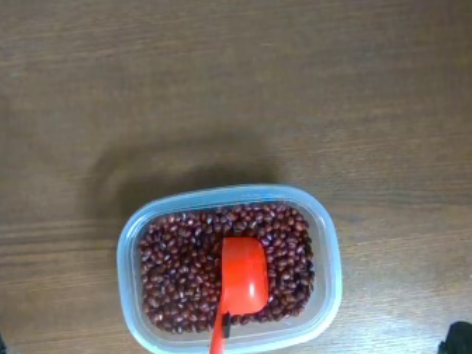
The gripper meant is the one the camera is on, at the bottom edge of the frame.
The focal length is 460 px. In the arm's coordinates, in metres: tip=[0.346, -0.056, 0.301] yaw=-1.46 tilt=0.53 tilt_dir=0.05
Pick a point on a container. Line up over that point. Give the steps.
Container: at (333, 273)
Spot straight below the gripper: (217, 254)
Gap right in the picture ≈ 0.084 m
Gap up in the picture ≈ -0.012 m
Picture right, in the arm's axes = (cos(yaw), sin(yaw)) = (cos(-1.46), sin(-1.46)) = (0.111, -0.994)
Picture up, in the arm's axes = (-sin(yaw), cos(yaw)) = (0.994, 0.111)
Move = gap right × picture right + gap up × picture up = 0.084 × (0.111, -0.994) + (-0.012) × (0.994, 0.111) = (-0.003, -0.085) m
Goal = tip + move = (0.346, -0.056) + (-0.003, -0.085) = (0.343, -0.141) m
Distance to move = √((-0.003)² + (-0.085)²) = 0.085 m
Lined up to begin with (within 0.02 m)? 0.085 ≥ 0.02, so no
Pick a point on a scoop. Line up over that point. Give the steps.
Scoop: at (242, 273)
Spot straight below the gripper: (217, 254)
Gap right in the picture ≈ 0.018 m
Gap up in the picture ≈ -0.012 m
Picture right, in the arm's axes = (cos(yaw), sin(yaw)) = (cos(-1.46), sin(-1.46)) = (0.111, -0.994)
Picture up, in the arm's axes = (-sin(yaw), cos(yaw)) = (0.994, 0.111)
Move = gap right × picture right + gap up × picture up = 0.018 × (0.111, -0.994) + (-0.012) × (0.994, 0.111) = (-0.010, -0.019) m
Goal = tip + move = (0.346, -0.056) + (-0.010, -0.019) = (0.336, -0.075) m
Distance to move = √((-0.010)² + (-0.019)²) = 0.021 m
Lined up to begin with (within 0.02 m)? 0.021 ≥ 0.02, so no
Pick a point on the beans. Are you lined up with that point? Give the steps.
Beans: at (181, 267)
Spot straight below the gripper: (217, 254)
Gap right in the picture ≈ -0.028 m
Gap up in the picture ≈ -0.011 m
Picture right, in the arm's axes = (cos(yaw), sin(yaw)) = (cos(-1.46), sin(-1.46)) = (0.111, -0.994)
Picture up, in the arm's axes = (-sin(yaw), cos(yaw)) = (0.994, 0.111)
Move = gap right × picture right + gap up × picture up = -0.028 × (0.111, -0.994) + (-0.011) × (0.994, 0.111) = (-0.014, 0.027) m
Goal = tip + move = (0.346, -0.056) + (-0.014, 0.027) = (0.332, -0.029) m
Distance to move = √((-0.014)² + 0.027²) = 0.030 m
Lined up (within 0.02 m)? 0.030 ≥ 0.02, so no
